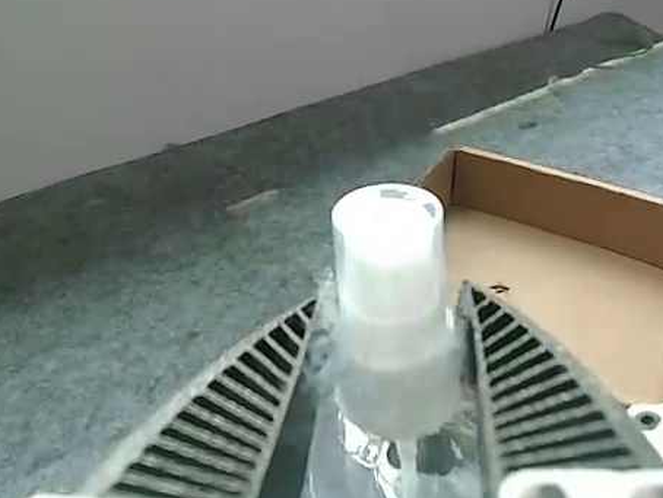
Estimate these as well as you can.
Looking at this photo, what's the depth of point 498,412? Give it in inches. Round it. 4 in
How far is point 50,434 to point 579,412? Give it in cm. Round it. 38 cm
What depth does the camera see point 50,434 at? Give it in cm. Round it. 40 cm
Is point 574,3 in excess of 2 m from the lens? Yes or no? No
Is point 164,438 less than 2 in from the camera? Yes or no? No
